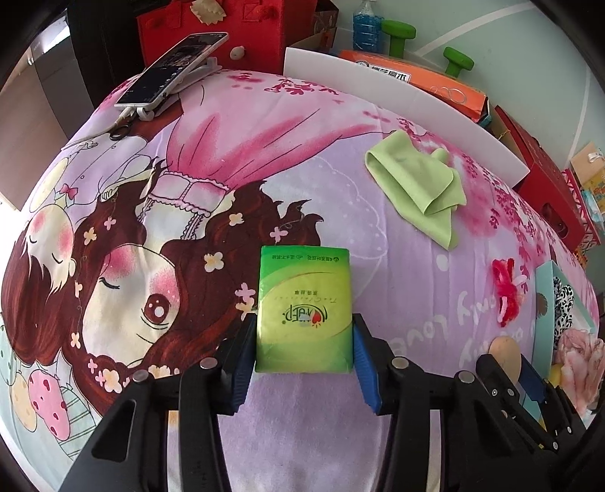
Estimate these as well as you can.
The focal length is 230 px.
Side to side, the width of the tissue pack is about 4.3 cm.
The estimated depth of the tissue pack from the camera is 10.1 cm.
